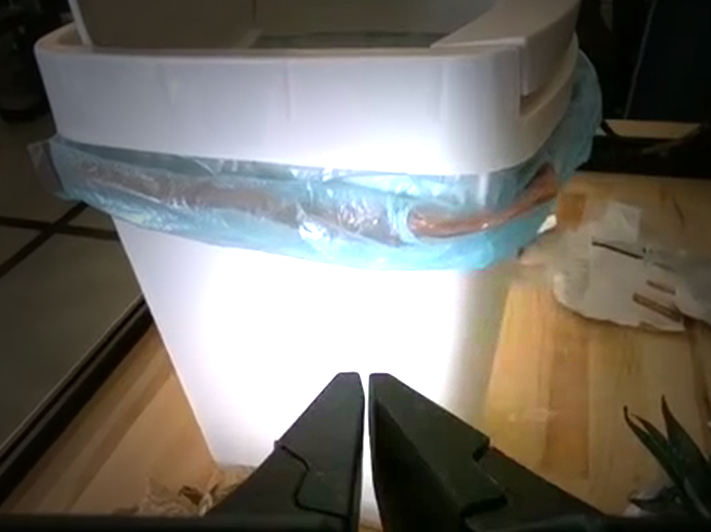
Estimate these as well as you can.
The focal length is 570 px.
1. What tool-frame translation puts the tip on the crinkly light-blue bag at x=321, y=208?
0.5 cm left, 1.7 cm up, 10.7 cm forward
